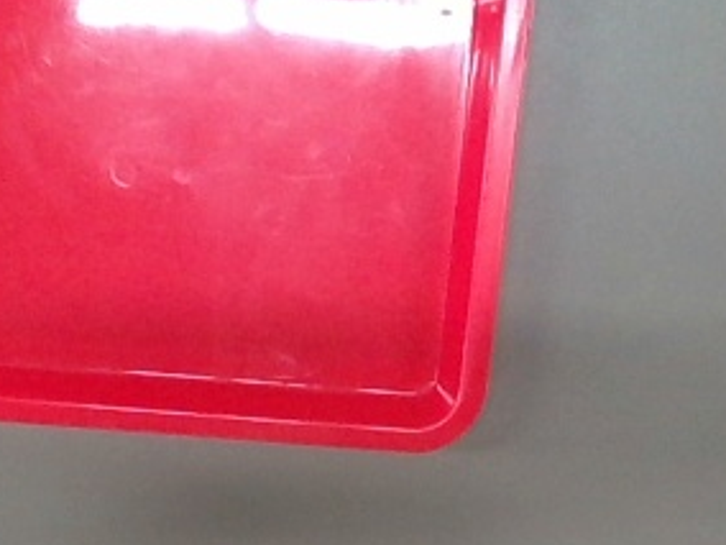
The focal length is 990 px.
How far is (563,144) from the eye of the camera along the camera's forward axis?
1.736 ft

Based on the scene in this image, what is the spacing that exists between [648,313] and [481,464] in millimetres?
122

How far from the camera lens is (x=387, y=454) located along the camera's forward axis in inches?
21.48

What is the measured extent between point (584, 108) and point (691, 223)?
8.5 centimetres

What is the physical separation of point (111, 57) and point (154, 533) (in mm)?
257

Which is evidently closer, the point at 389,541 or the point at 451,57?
the point at 451,57

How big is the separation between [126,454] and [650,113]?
333mm

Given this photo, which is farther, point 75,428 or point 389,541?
point 389,541

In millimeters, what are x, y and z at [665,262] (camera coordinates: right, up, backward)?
(162, 4, -539)

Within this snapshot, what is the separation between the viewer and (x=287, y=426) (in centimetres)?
51.3

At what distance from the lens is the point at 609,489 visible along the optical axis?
21.79 inches

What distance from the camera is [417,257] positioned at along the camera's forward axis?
1.744 feet

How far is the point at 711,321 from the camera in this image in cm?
54.5

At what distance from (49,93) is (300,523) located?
26.5 centimetres

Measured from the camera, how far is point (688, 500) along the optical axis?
0.556 m

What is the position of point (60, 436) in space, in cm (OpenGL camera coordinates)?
(-16.8, -9.1, -53.8)

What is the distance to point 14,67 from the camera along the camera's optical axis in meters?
0.511

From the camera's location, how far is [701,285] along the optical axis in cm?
54.2

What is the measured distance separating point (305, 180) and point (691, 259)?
0.210m

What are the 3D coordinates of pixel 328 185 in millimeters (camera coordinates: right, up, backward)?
(-18, 44, -525)
